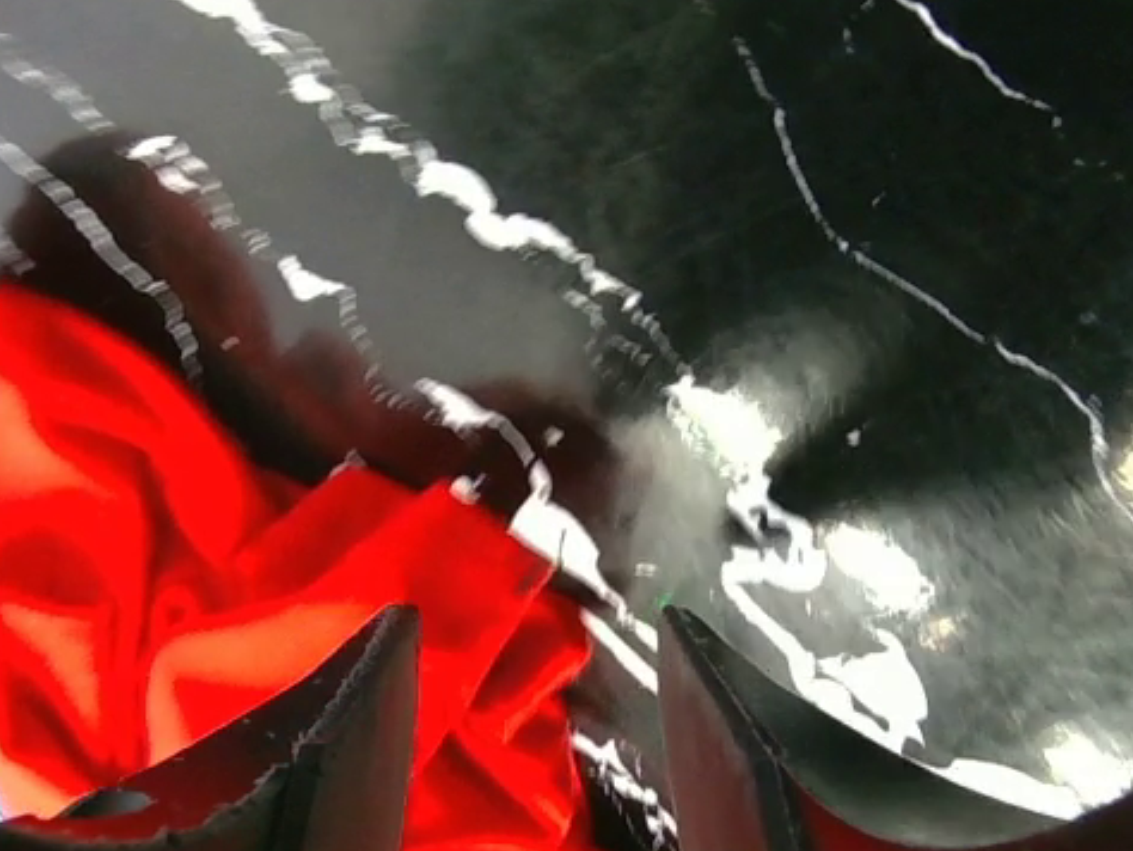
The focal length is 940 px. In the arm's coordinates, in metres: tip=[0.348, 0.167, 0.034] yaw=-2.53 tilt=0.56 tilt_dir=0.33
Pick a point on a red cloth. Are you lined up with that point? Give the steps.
Red cloth: pixel (99, 582)
Where the gripper would land: (611, 538)
Offset right in the picture ≈ -0.094 m
Offset up in the picture ≈ -0.022 m
Picture right, in the arm's axes = (cos(yaw), sin(yaw)) = (cos(-2.53), sin(-2.53)) = (-0.819, -0.574)
Picture up, in the arm's axes = (-sin(yaw), cos(yaw)) = (0.574, -0.819)
Move = offset right * picture right + offset up * picture up = -0.094 * (-0.819, -0.574) + (-0.022) * (0.574, -0.819) = (0.064, 0.072) m
New position = tip + move = (0.348, 0.167) + (0.064, 0.072) = (0.412, 0.239) m
Distance to move = sqrt(0.064^2 + 0.072^2) = 0.096 m
Lined up (within 0.02 m)? 0.096 >= 0.02, so no
